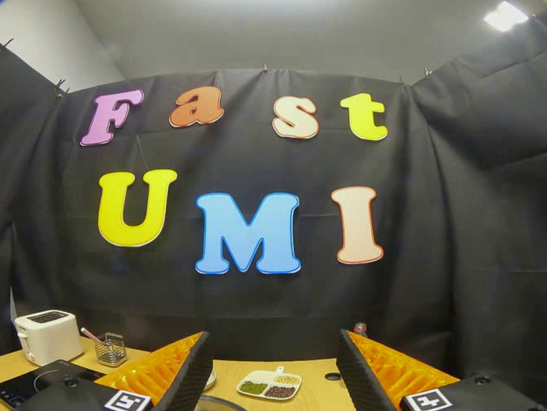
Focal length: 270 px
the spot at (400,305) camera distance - 79.5 centimetres.
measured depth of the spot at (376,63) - 178.3 centimetres.
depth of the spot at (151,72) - 213.0 centimetres.
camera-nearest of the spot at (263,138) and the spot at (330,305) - The spot at (330,305).
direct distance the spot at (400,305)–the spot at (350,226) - 38.0 centimetres.
